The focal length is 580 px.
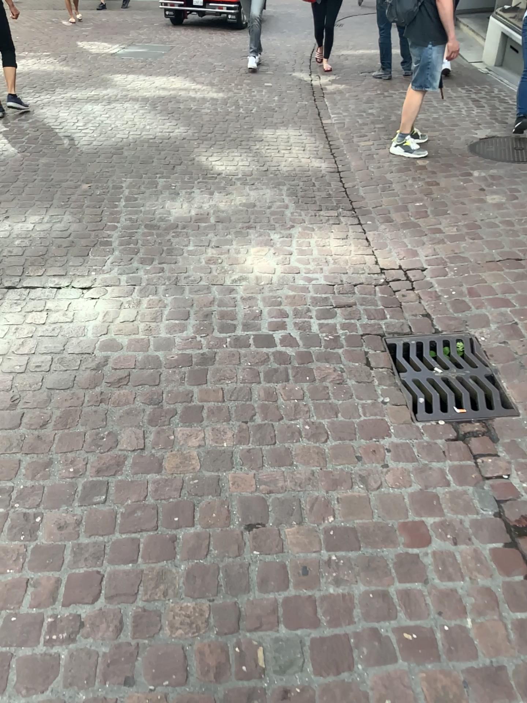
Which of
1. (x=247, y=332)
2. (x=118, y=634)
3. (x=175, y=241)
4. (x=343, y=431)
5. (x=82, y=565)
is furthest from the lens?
(x=175, y=241)

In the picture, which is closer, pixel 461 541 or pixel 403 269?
pixel 461 541

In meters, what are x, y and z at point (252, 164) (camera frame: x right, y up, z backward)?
(-0.07, 1.30, -4.23)

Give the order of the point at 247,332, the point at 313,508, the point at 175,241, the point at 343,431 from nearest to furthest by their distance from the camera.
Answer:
the point at 313,508 < the point at 343,431 < the point at 247,332 < the point at 175,241

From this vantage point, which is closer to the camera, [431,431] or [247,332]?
[431,431]

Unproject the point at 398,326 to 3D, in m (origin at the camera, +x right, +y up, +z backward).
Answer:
(0.60, 0.08, -2.56)

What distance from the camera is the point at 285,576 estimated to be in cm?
155

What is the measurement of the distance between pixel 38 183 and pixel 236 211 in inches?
53.4

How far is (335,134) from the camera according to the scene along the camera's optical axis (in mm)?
4883

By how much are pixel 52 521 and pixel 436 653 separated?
1085 millimetres

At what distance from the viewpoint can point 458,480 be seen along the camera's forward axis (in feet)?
6.04

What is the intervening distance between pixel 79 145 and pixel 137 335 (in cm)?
271

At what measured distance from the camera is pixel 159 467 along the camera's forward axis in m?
1.86

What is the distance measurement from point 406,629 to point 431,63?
3637 mm

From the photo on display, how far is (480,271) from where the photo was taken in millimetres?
2869

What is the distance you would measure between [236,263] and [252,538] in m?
1.64

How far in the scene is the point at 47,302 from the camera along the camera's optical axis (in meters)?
2.63

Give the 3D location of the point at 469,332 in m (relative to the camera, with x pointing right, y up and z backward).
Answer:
(0.89, 0.05, -2.50)

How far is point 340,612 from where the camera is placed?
57.9 inches

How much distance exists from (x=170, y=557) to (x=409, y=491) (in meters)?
0.75

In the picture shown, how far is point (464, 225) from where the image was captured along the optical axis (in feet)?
10.9

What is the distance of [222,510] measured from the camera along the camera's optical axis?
5.67ft

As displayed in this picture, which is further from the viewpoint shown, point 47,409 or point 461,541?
point 47,409
